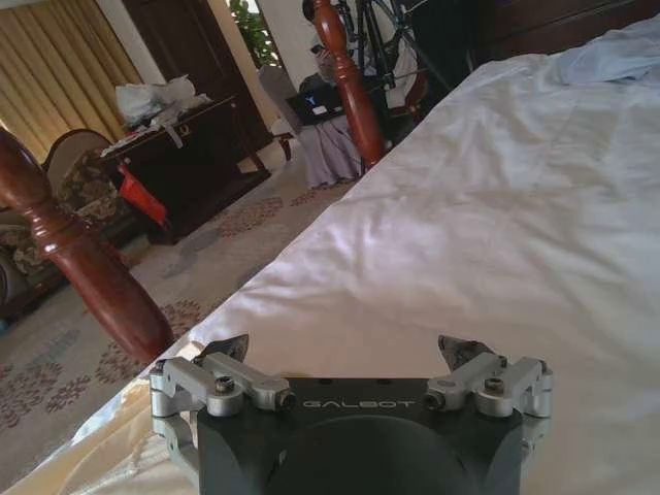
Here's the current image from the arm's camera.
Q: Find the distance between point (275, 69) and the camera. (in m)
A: 2.92 metres
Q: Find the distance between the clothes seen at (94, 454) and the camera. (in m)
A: 0.46 metres
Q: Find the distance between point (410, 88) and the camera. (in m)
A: 2.88 metres
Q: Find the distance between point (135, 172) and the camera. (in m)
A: 3.04 metres
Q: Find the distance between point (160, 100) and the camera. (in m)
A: 3.12 metres
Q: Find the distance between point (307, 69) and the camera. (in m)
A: 4.18 metres
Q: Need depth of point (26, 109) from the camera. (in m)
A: 3.85 metres
